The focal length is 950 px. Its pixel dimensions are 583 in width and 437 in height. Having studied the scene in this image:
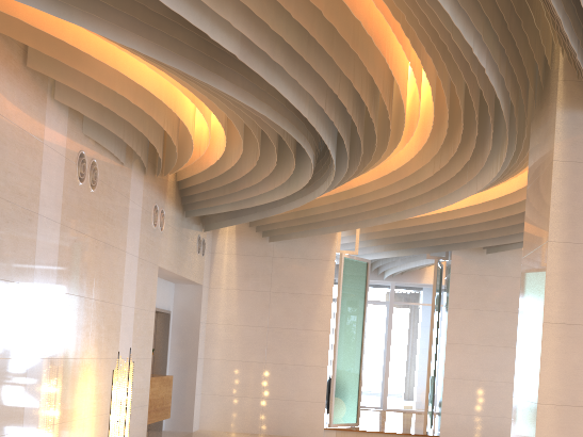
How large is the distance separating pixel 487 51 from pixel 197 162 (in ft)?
24.2

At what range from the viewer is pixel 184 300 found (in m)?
16.8

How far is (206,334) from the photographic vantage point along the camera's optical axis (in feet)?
56.6

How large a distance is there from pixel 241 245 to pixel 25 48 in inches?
372

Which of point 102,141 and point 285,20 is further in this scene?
point 102,141

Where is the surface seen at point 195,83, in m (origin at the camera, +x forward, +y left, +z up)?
(8.35, 0.81, 1.14)

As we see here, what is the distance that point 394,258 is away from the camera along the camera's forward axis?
20531 mm

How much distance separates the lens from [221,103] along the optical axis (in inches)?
373

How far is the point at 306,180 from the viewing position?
1124 centimetres

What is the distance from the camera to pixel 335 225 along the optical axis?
596 inches

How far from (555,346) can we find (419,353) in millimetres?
17269

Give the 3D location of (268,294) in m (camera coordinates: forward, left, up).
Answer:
(17.27, 0.43, -1.39)

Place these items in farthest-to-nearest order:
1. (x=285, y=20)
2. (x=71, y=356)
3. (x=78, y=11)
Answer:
(x=71, y=356) → (x=285, y=20) → (x=78, y=11)

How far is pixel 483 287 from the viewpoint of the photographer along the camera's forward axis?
16.7 m

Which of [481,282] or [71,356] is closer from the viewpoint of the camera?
[71,356]

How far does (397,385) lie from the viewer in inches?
947

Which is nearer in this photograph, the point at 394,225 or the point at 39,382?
the point at 39,382

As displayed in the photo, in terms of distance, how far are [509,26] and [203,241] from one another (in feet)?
35.7

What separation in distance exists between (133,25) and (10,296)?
2.75 m

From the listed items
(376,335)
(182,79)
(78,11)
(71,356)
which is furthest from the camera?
(376,335)

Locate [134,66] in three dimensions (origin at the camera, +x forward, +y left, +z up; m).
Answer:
(9.04, 1.44, 1.38)

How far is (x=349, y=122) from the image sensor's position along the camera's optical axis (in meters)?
9.69

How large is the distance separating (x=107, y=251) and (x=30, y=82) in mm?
2871
